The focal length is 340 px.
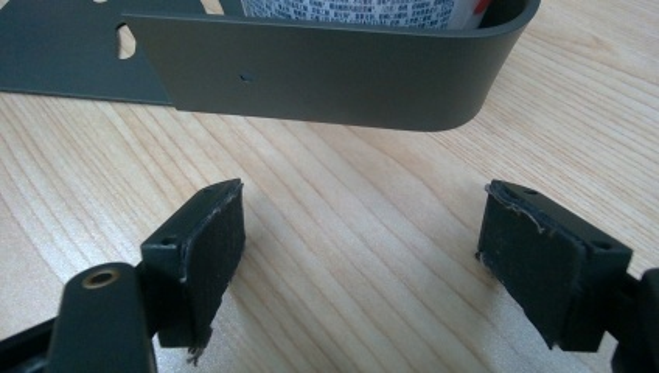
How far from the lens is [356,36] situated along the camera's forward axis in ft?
0.304

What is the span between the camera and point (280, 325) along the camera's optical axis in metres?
0.094

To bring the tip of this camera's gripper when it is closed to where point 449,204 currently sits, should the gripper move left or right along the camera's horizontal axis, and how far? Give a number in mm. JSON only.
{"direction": "right", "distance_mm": 31}

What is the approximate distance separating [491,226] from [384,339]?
1.63 inches

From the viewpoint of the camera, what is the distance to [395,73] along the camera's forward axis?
10.3 centimetres

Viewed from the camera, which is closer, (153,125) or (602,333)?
(602,333)

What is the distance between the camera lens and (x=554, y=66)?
0.463 ft

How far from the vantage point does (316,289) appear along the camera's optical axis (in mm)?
98

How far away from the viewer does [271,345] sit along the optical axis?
0.299 ft

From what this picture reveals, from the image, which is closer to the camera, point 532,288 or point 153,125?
point 532,288

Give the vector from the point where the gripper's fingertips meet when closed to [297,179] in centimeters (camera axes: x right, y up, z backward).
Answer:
(-2.0, 0.9, -0.4)

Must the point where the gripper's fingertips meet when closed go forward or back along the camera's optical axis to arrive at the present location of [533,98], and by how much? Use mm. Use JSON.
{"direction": "forward", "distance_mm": 20}

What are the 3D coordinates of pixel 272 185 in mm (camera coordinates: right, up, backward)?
(-19, 0, -115)

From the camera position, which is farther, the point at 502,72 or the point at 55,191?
the point at 502,72

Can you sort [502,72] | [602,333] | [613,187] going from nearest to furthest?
[602,333] → [613,187] → [502,72]

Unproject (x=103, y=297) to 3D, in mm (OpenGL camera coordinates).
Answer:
(-35, -17, -51)

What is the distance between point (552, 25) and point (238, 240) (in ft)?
0.547

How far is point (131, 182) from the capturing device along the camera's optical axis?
115mm

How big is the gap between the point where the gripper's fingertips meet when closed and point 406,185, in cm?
1.9

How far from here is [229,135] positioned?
125mm

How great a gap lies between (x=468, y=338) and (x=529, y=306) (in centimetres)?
2.7

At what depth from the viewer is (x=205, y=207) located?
7.2 centimetres

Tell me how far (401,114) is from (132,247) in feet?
0.323

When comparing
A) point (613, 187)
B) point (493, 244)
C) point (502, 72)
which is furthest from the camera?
point (502, 72)

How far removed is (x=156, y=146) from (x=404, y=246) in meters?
0.094

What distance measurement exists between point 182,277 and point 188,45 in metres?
0.074

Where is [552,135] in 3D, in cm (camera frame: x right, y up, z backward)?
(8.3, 1.9, -12.4)
